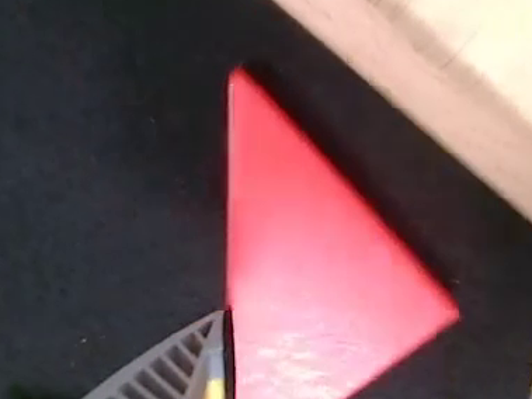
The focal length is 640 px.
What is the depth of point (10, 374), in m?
0.16
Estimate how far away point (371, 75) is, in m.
0.12
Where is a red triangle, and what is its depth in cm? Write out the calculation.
Pixel: (308, 287)
Edges: (226, 273), (431, 274)
Span in pixels = √((431 − 226)² + (274 − 273)²) = 205 px
Actual span ≈ 4.3 cm
Distance from the camera = focal length × actual span / span in pixels = 640 × 4.3 / 205 = 13.4 cm
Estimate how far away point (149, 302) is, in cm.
14.8
